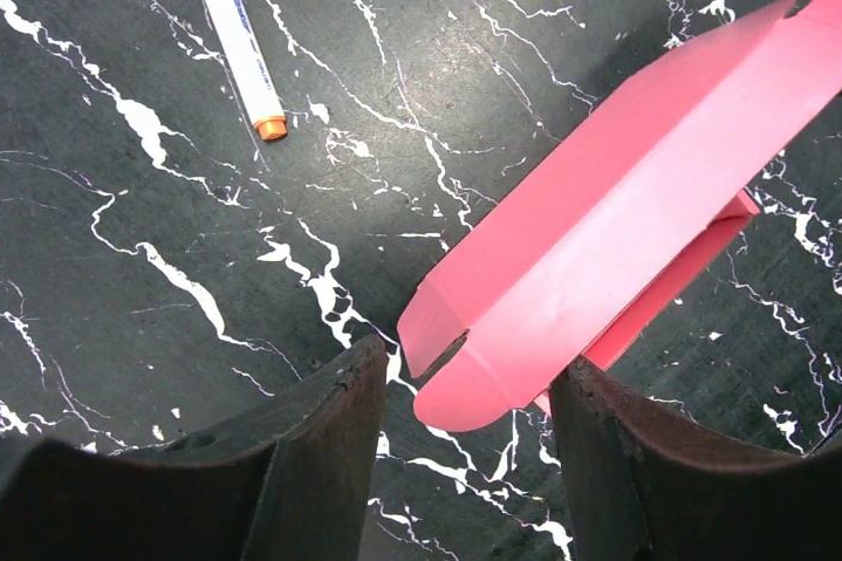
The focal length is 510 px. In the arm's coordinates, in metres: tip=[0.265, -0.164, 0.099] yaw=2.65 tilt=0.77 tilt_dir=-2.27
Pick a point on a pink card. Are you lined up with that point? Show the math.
Pink card: at (618, 219)
Where the gripper would land if it went straight down: (465, 346)
Error right in the picture ~ 0.030 m
Error up in the picture ~ 0.037 m
Picture right, in the arm's axes = (cos(yaw), sin(yaw)) = (cos(2.65), sin(2.65)) = (-0.882, 0.472)
Picture up, in the arm's axes = (-sin(yaw), cos(yaw)) = (-0.472, -0.882)
Move = error right * picture right + error up * picture up = 0.030 * (-0.882, 0.472) + 0.037 * (-0.472, -0.882) = (-0.044, -0.018) m
Goal = tip + move = (0.265, -0.164) + (-0.044, -0.018) = (0.221, -0.182) m
Distance to move = sqrt((-0.044)**2 + (-0.018)**2) = 0.048 m
Lined up (within 0.02 m)? 0.048 >= 0.02, so no
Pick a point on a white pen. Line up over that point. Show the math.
White pen: at (264, 108)
Where the gripper would land if it went straight down: (465, 346)
Error right in the picture ~ -0.067 m
Error up in the picture ~ 0.081 m
Picture right, in the arm's axes = (cos(yaw), sin(yaw)) = (cos(2.65), sin(2.65)) = (-0.882, 0.472)
Picture up, in the arm's axes = (-sin(yaw), cos(yaw)) = (-0.472, -0.882)
Move = error right * picture right + error up * picture up = -0.067 * (-0.882, 0.472) + 0.081 * (-0.472, -0.882) = (0.021, -0.103) m
Goal = tip + move = (0.265, -0.164) + (0.021, -0.103) = (0.286, -0.267) m
Distance to move = sqrt(0.021**2 + (-0.103)**2) = 0.105 m
Lined up before moving (within 0.02 m)? 0.105 >= 0.02, so no
